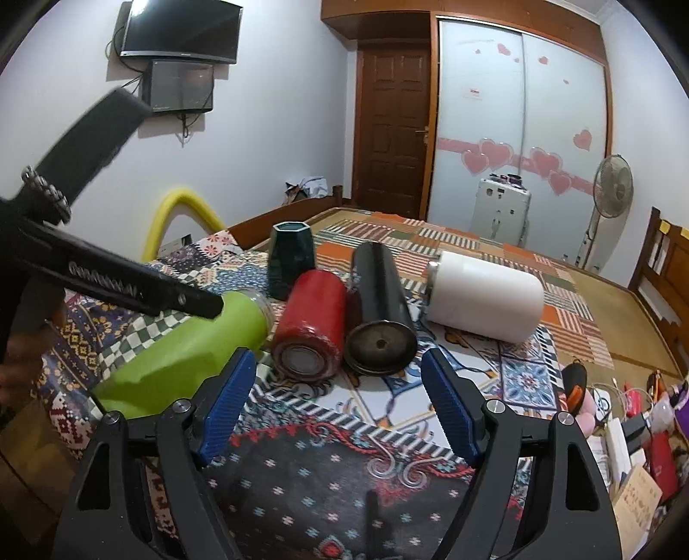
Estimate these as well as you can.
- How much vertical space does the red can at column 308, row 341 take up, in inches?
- 2.3 in
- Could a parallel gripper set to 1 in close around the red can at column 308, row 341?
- No
